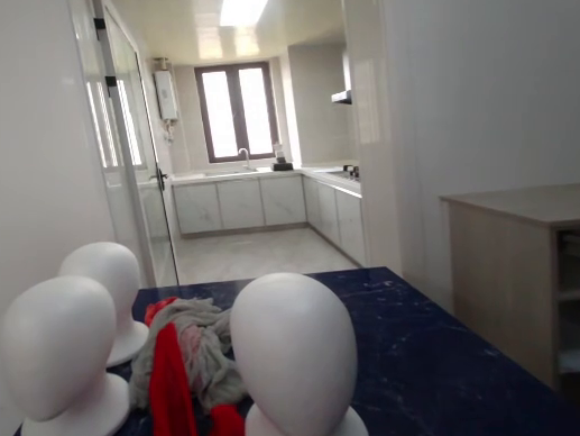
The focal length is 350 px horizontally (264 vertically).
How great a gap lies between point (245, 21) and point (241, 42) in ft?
4.842

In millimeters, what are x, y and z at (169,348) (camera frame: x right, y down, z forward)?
(-232, 327, 712)

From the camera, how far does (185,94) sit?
380.1 centimetres

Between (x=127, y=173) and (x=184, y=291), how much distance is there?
0.568m

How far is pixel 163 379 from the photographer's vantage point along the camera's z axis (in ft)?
2.085

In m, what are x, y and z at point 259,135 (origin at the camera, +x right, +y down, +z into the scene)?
(-0.340, -1.292, 4.117)

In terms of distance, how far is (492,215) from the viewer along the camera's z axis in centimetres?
104.0

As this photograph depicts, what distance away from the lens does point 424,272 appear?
1.285m

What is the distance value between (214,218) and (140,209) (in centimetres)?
277.0

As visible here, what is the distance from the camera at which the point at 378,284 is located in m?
1.074

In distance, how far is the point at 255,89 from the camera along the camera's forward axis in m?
3.887

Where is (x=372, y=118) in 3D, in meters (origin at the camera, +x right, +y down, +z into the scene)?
(0.256, -0.407, 1.110)

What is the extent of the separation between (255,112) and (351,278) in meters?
3.488

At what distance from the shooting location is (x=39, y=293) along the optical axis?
19.80 inches

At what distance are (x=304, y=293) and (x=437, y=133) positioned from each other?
815mm

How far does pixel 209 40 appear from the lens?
3.254 m

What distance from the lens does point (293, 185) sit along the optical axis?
4105mm
